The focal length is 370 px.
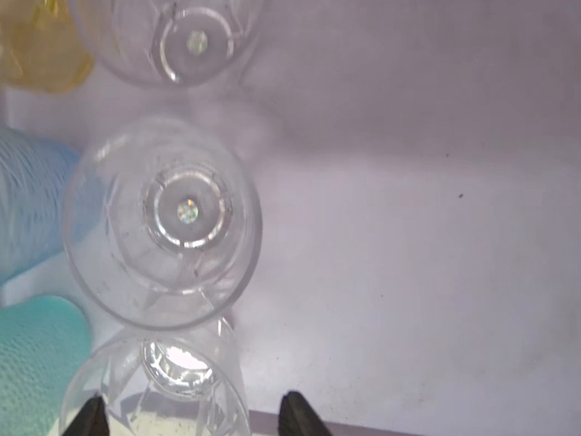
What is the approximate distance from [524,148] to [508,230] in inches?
1.73

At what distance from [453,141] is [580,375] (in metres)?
0.143

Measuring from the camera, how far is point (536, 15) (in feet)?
0.793

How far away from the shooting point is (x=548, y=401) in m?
0.264

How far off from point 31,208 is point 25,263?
1.10 inches

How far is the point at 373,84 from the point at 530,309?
150 mm

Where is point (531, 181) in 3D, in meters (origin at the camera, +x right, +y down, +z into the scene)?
(0.128, -0.020, 0.250)

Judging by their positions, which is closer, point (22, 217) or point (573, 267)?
point (22, 217)

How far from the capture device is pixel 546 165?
0.250 meters

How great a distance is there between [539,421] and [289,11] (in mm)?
268

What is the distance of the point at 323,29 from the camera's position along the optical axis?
0.228 metres

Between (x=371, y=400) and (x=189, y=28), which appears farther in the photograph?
(x=371, y=400)

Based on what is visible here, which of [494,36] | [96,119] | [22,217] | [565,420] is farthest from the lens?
[565,420]

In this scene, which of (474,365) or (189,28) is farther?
(474,365)

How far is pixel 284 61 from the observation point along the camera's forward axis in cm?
22.7

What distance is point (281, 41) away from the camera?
22.5 cm

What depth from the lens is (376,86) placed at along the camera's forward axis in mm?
235

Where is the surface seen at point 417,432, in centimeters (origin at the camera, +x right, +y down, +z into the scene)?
(7.1, 12.1, 25.8)

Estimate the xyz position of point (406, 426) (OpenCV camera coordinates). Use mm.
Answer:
(65, 119, 257)

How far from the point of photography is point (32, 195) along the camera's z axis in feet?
0.433

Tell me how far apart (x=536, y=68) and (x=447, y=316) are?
139 millimetres

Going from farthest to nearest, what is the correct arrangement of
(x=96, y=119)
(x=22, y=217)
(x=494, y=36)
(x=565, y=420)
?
1. (x=565, y=420)
2. (x=494, y=36)
3. (x=96, y=119)
4. (x=22, y=217)

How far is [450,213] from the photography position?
9.72 inches
